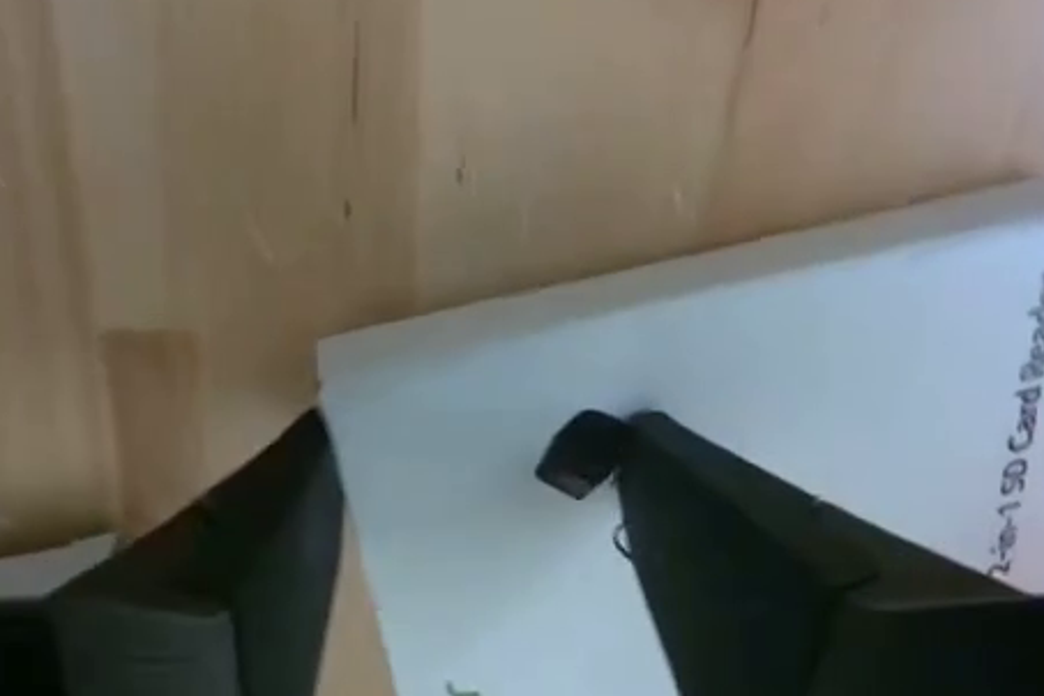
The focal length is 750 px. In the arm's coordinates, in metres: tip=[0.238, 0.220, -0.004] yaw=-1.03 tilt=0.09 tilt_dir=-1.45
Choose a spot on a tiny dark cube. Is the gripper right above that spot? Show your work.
Tiny dark cube: pixel (575, 464)
Going straight down, the gripper lands at: (498, 452)
Offset right in the picture ≈ 0.009 m
Offset up in the picture ≈ 0.004 m
Picture right, in the arm's axes = (cos(yaw), sin(yaw)) = (cos(-1.03), sin(-1.03)) = (0.515, -0.857)
Picture up, in the arm's axes = (-sin(yaw), cos(yaw)) = (0.857, 0.515)
Move = offset right × picture right + offset up × picture up = 0.009 × (0.515, -0.857) + 0.004 × (0.857, 0.515) = (0.008, -0.006) m
New position = tip + move = (0.238, 0.220) + (0.008, -0.006) = (0.246, 0.214) m
Distance to move = √(0.008² + (-0.006)²) = 0.010 m
Lined up (within 0.02 m)? 0.010 < 0.02, so yes
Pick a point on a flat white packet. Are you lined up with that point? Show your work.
Flat white packet: pixel (775, 392)
Going straight down, the gripper lands at: (498, 452)
Offset right in the picture ≈ 0.038 m
Offset up in the picture ≈ 0.011 m
Picture right, in the arm's axes = (cos(yaw), sin(yaw)) = (cos(-1.03), sin(-1.03)) = (0.515, -0.857)
Picture up, in the arm's axes = (-sin(yaw), cos(yaw)) = (0.857, 0.515)
Move = offset right × picture right + offset up × picture up = 0.038 × (0.515, -0.857) + 0.011 × (0.857, 0.515) = (0.029, -0.027) m
New position = tip + move = (0.238, 0.220) + (0.029, -0.027) = (0.267, 0.193) m
Distance to move = √(0.029² + (-0.027)²) = 0.040 m
Lined up (within 0.02 m)? 0.040 ≥ 0.02, so no
